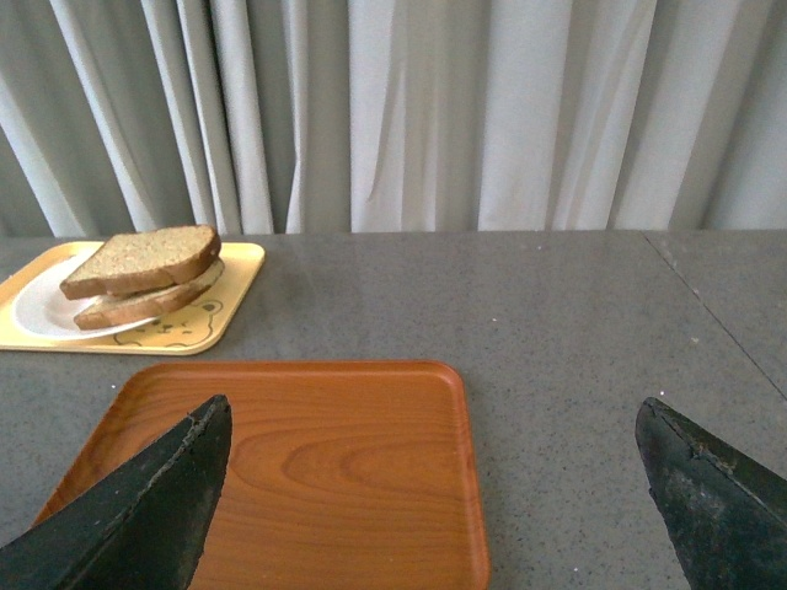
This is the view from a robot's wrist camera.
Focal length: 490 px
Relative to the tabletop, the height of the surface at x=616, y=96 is 188 mm.
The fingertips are 241 mm off the tabletop.
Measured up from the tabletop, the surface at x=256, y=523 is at 0 mm.
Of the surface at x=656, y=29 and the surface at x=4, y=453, the surface at x=656, y=29 is higher.
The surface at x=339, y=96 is 185 mm above the tabletop.
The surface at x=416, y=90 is 196 mm above the tabletop.
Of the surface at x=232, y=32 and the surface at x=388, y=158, the surface at x=232, y=32 is higher.
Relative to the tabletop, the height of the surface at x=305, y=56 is 234 mm.
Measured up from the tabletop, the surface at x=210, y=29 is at 265 mm.
